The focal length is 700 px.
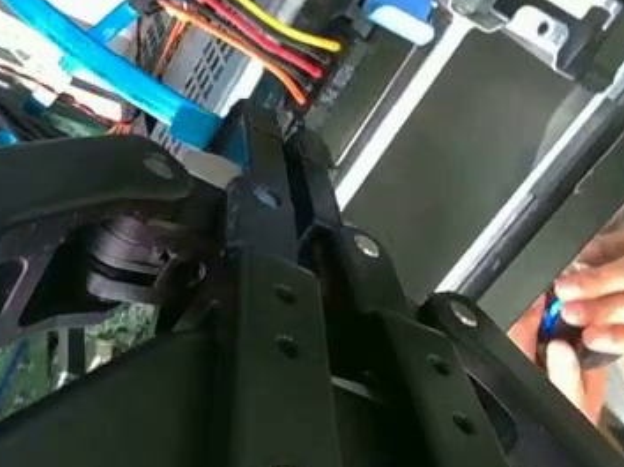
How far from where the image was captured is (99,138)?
0.105 metres

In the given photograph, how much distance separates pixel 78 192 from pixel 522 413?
0.072 metres

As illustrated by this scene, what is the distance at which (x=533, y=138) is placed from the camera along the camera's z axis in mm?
201

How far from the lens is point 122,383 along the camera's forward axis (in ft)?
0.243

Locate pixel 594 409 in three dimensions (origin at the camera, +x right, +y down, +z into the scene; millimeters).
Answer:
(191, 120, 510)

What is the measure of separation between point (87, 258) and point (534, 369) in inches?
2.86

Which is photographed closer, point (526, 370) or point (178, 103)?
point (526, 370)

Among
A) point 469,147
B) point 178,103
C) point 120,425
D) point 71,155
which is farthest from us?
point 469,147

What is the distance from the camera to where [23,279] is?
0.092 m

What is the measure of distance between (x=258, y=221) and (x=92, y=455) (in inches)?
2.13

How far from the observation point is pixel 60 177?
92 millimetres

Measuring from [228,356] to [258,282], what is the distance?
1.4 cm

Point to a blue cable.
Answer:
(55, 16)

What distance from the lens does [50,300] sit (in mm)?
101

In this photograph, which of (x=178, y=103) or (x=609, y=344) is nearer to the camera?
(x=178, y=103)

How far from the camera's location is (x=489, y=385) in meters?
0.113

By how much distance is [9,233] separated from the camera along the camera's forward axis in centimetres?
8.0

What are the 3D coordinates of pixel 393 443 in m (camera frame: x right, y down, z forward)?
(0.010, 0.025, 0.088)
